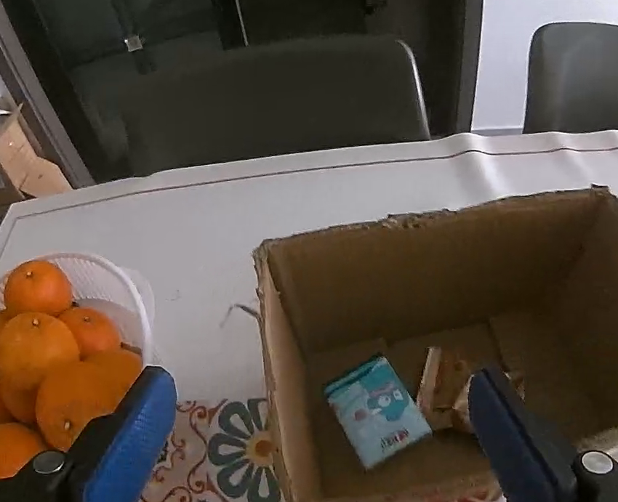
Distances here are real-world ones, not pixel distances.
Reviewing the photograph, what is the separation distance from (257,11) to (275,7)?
113 millimetres

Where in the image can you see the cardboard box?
[480, 335]

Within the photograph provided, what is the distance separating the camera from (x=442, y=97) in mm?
1573

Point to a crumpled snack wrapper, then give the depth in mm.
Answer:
[448, 391], 301 mm

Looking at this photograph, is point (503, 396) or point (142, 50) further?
point (142, 50)

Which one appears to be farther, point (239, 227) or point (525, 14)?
point (525, 14)

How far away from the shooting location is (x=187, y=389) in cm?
36.2

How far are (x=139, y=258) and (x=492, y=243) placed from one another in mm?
358

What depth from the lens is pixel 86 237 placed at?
1.633 ft

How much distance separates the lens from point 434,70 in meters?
1.531

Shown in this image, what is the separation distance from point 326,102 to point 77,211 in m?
0.347

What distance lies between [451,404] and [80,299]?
13.67 inches

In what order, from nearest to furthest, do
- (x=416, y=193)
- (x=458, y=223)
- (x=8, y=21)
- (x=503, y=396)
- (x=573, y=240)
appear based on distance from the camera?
(x=503, y=396)
(x=458, y=223)
(x=573, y=240)
(x=416, y=193)
(x=8, y=21)

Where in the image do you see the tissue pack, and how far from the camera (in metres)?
(379, 410), 0.288 metres

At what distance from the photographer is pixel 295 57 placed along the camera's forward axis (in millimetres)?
475

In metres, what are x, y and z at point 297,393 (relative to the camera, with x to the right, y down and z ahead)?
(-0.007, 0.090, 0.273)

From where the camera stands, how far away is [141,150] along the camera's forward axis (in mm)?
531

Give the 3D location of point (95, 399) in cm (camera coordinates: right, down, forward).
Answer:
(-13.6, 9.4, 25.0)

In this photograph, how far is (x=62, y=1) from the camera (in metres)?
1.122

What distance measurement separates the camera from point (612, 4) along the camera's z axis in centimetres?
104.4
